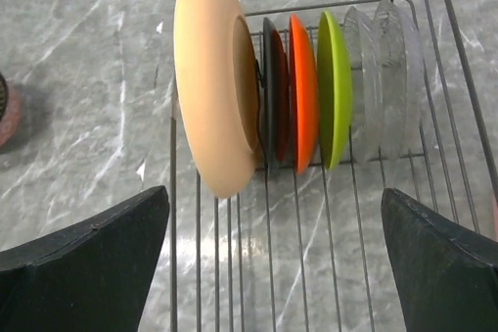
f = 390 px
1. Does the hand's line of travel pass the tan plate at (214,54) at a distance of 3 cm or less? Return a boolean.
False
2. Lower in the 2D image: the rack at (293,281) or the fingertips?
The rack at (293,281)
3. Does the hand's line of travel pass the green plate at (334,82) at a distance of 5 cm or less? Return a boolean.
False
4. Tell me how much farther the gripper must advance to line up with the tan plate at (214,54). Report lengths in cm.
13.6
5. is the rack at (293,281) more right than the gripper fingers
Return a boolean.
True
